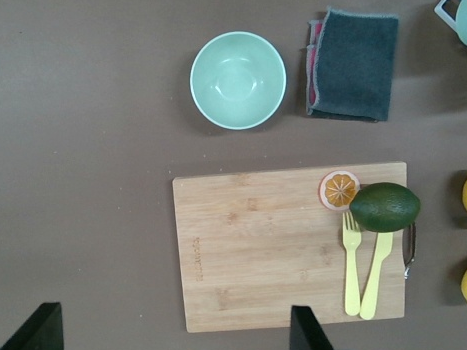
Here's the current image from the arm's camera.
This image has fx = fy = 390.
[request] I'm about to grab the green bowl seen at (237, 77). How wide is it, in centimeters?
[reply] 12.0cm
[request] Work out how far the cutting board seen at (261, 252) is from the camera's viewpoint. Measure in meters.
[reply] 0.563m
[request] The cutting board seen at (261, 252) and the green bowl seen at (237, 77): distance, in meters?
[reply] 0.251m
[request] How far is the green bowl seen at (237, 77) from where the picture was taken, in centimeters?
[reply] 52.3cm
